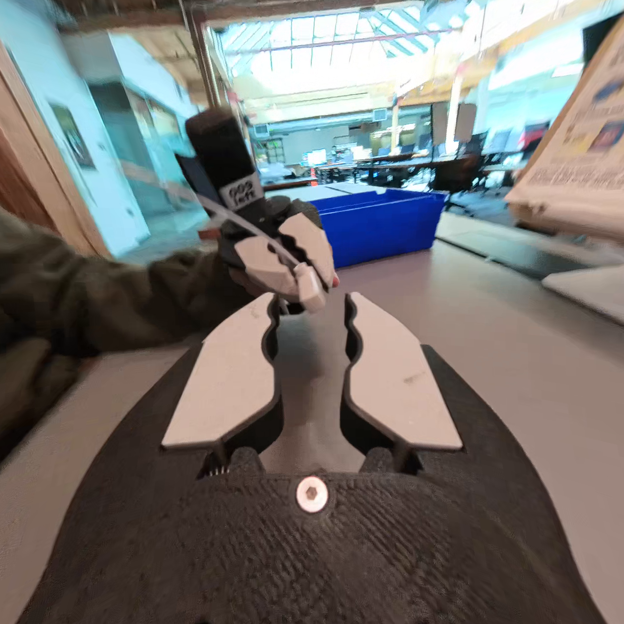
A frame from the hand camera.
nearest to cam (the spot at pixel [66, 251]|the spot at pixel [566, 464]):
The spot at pixel [566, 464]
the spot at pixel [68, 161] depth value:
3351 mm
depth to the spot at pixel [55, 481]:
184 mm
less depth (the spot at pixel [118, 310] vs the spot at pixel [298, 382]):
The spot at pixel [298, 382]
